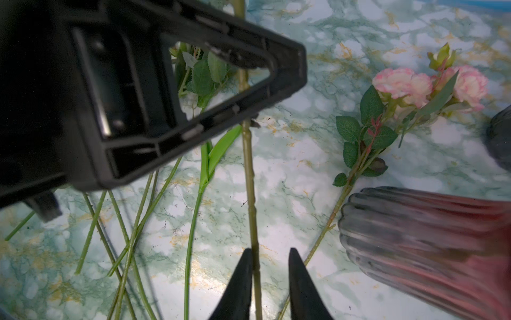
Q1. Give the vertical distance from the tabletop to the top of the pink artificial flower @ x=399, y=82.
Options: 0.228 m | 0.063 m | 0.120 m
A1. 0.063 m

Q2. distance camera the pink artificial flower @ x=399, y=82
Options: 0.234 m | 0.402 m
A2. 0.234 m

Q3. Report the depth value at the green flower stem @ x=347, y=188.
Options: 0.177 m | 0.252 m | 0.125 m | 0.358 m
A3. 0.252 m

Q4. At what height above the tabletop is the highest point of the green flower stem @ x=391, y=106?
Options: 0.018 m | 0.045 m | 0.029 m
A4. 0.045 m

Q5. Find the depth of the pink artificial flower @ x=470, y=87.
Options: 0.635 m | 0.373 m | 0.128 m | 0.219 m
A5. 0.219 m

